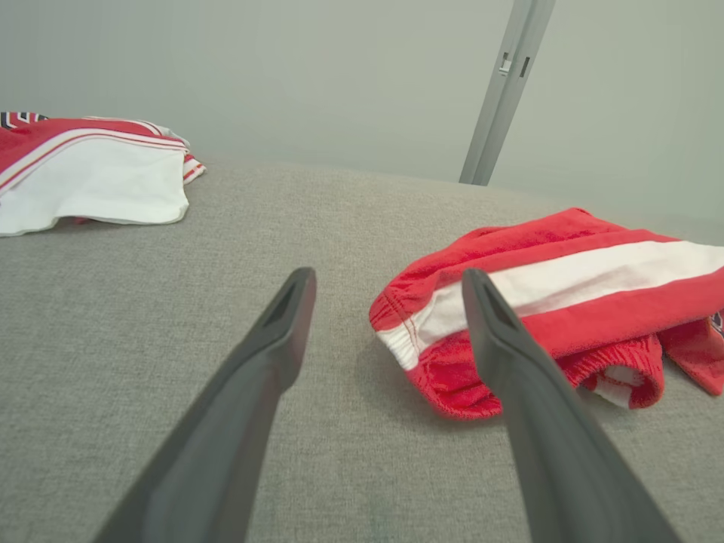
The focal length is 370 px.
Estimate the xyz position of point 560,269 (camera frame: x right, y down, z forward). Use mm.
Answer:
(113, -1, 205)

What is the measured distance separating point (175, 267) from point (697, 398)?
0.355 metres

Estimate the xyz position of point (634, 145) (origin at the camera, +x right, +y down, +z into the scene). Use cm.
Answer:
(58.9, -27.2, 75.2)

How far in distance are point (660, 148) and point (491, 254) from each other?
0.840 metres

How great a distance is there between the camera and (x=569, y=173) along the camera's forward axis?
78.7 centimetres

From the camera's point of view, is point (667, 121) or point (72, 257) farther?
point (667, 121)

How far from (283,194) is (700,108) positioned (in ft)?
2.943

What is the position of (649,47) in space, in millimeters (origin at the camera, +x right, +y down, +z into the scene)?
(540, -421, 636)

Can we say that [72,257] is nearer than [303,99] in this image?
Yes

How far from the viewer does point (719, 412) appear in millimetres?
220

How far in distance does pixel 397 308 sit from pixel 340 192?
22.5 cm

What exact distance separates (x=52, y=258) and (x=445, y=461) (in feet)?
0.895

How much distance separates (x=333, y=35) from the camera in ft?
1.990

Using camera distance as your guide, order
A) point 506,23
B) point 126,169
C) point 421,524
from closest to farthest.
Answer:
point 421,524
point 126,169
point 506,23

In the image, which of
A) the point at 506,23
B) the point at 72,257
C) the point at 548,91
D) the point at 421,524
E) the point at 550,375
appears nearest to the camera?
the point at 550,375

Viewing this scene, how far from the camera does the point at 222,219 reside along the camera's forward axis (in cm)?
30.4

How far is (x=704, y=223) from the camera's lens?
501 millimetres

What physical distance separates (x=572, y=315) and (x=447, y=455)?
9.9cm

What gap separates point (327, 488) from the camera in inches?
6.54

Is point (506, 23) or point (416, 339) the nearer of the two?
point (416, 339)

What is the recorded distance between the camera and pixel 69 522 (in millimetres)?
145

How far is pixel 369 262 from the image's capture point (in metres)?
0.285

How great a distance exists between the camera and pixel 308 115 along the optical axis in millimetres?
685
